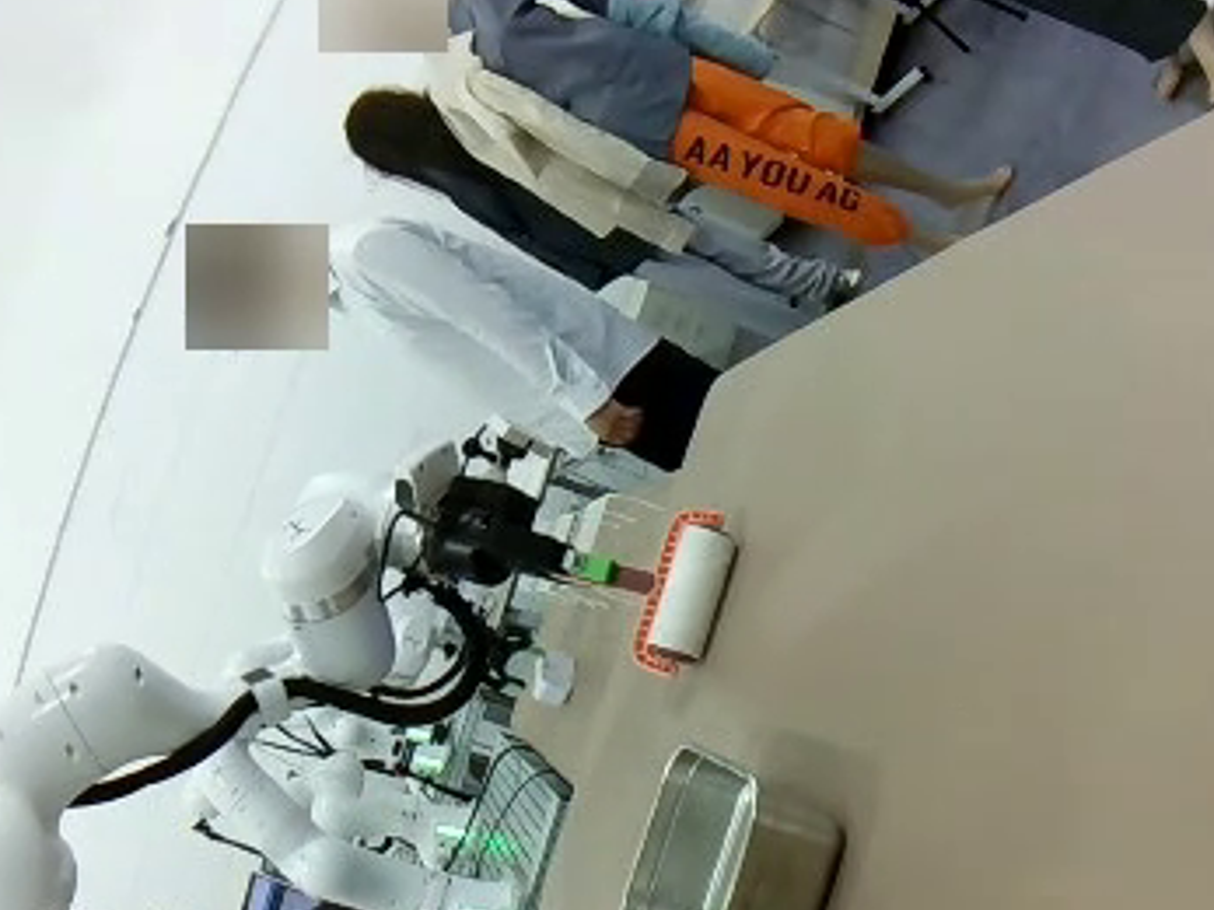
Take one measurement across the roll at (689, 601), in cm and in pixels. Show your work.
True size ≈ 10.4 cm
Edges: (671, 657), (713, 531)
Size in the image = √((713 - 671)² + (657 - 531)²) = 133 px
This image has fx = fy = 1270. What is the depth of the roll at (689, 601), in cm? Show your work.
Distance from the camera = focal length · true size / size in the image = 1270 · 10.4 / 133 = 99.3 cm
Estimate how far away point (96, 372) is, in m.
3.788
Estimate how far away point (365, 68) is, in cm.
395.4
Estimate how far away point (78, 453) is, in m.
3.807
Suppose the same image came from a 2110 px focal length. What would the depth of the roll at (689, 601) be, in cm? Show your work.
Distance from the camera = focal length · true size / size in the image = 2110 · 10.4 / 133 = 165.0 cm
